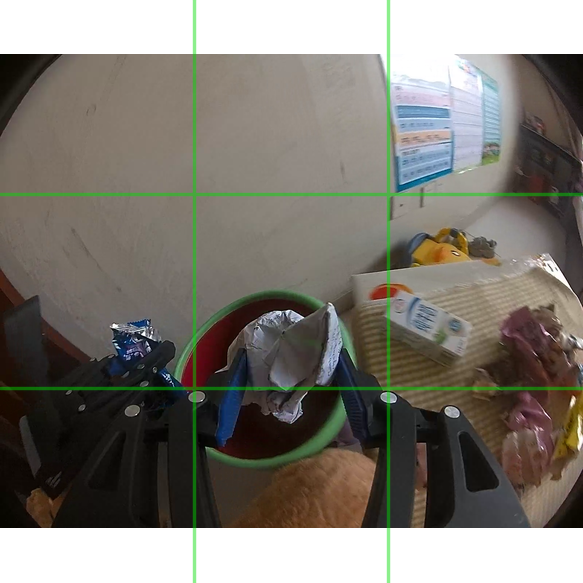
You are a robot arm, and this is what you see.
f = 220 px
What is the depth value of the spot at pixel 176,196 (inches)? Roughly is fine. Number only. 14
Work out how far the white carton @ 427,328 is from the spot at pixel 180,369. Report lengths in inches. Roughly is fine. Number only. 13
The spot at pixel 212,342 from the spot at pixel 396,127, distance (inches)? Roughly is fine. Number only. 27
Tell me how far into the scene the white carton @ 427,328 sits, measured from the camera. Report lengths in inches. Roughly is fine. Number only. 9
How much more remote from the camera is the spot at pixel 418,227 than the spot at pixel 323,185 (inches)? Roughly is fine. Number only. 11
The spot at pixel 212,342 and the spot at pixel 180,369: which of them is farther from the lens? spot at pixel 212,342
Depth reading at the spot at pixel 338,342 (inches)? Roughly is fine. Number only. 4
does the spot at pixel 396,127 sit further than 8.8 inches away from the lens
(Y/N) Y
